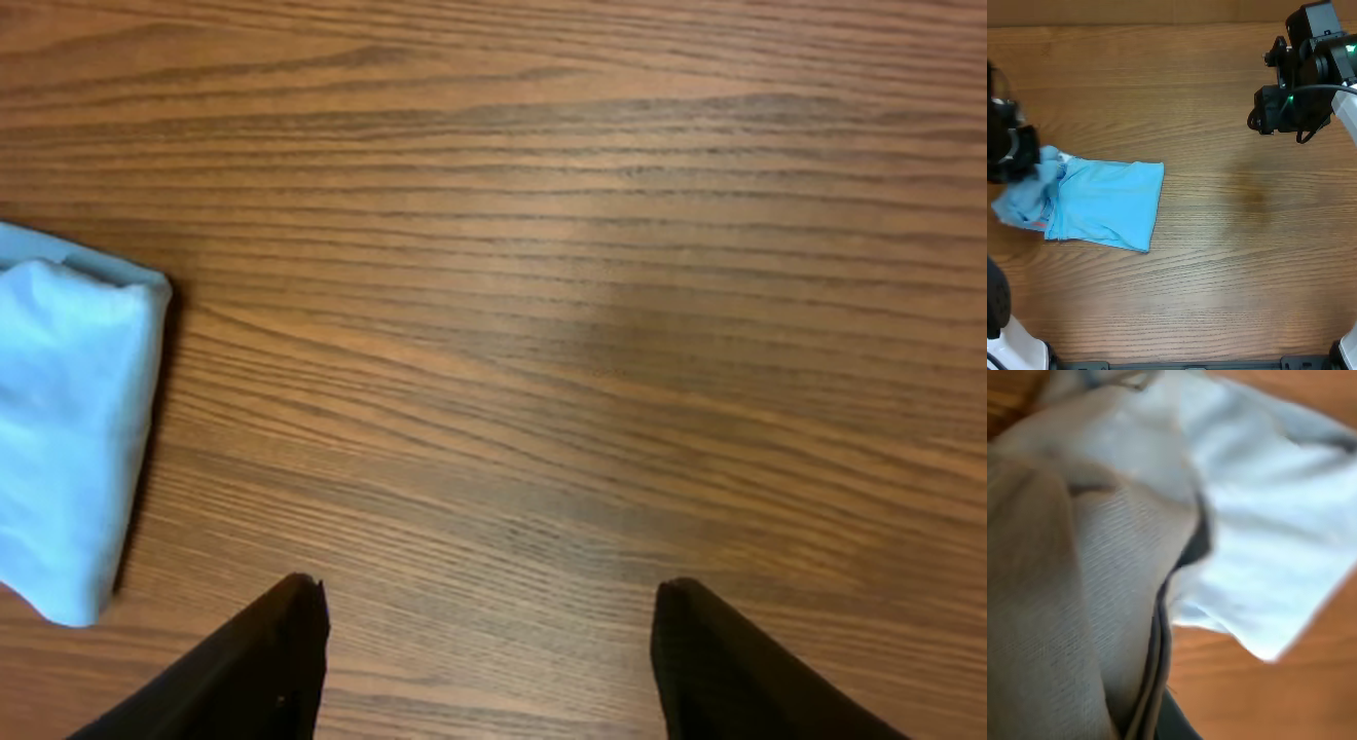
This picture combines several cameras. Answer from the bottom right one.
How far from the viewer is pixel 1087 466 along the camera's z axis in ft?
0.631

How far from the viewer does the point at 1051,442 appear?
7.27 inches

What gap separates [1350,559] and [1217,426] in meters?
0.143

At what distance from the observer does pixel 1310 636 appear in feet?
1.117

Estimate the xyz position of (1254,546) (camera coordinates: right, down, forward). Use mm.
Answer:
(57, -6, 247)

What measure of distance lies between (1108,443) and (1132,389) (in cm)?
3.3

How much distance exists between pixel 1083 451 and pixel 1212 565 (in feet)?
0.389

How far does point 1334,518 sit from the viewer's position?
0.253 meters

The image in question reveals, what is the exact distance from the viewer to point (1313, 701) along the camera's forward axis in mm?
395

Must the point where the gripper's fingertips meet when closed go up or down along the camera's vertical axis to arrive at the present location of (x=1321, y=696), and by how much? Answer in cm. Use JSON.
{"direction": "down", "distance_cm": 12.1}

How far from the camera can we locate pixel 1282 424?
0.746ft

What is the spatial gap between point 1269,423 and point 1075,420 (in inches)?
4.78

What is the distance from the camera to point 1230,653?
12.64 inches

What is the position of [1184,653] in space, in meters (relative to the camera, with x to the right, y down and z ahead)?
(0.010, 0.088, 0.305)

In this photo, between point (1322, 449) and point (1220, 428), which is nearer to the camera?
point (1220, 428)

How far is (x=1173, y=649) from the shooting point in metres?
0.300

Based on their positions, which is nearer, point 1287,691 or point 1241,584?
point 1241,584

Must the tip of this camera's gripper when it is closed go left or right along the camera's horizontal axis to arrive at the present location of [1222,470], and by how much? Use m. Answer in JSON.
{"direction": "right", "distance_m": 0.049}

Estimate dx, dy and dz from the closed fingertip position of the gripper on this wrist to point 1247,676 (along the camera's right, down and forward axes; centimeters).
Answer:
(8.9, 8.6, 25.0)

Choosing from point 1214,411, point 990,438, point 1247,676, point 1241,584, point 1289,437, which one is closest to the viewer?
point 990,438

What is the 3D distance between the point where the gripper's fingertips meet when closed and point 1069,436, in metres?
0.145

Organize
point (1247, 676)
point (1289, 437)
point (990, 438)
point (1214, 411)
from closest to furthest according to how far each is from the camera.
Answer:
point (990, 438) < point (1214, 411) < point (1289, 437) < point (1247, 676)

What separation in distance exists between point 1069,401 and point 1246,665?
10.95 inches

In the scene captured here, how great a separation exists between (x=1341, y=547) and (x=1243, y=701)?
0.192 metres

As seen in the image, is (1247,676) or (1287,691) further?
(1287,691)

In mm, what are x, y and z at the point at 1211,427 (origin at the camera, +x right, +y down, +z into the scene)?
(24, -79, 213)

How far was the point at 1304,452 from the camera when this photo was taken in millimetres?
233
